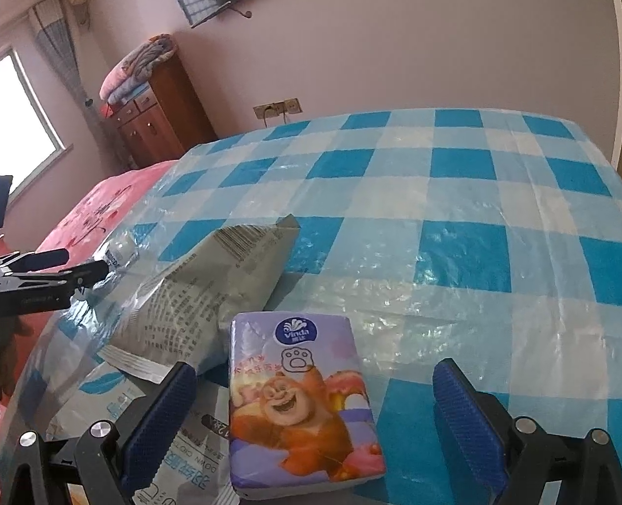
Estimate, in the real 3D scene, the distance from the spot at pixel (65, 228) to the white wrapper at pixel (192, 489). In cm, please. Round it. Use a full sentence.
As the crow flies, the spot at pixel (65, 228) to the white wrapper at pixel (192, 489) is 155 cm.

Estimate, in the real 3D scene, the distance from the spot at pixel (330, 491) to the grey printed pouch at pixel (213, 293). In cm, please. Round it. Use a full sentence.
As the crow flies, the spot at pixel (330, 491) to the grey printed pouch at pixel (213, 293) is 12 cm.

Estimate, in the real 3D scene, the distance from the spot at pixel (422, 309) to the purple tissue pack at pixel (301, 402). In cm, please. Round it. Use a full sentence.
As the crow flies, the spot at pixel (422, 309) to the purple tissue pack at pixel (301, 402) is 8 cm.

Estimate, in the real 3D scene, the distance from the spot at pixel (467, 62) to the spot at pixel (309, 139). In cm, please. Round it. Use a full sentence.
As the crow flies, the spot at pixel (467, 62) to the spot at pixel (309, 139) is 109 cm.

